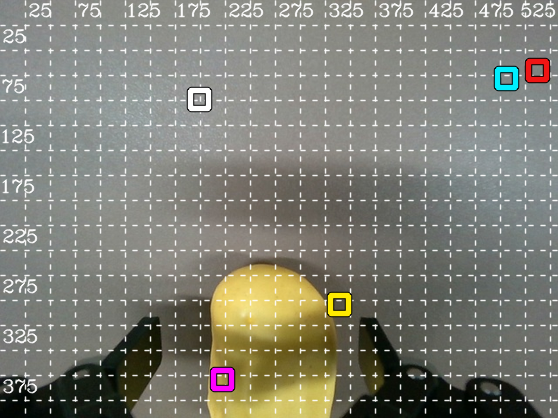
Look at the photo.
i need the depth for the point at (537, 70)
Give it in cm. About 15.2 cm.
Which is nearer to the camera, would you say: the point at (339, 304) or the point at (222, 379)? The point at (222, 379).
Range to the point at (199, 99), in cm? About 14.8 cm.
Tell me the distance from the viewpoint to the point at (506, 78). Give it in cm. About 15.2 cm.
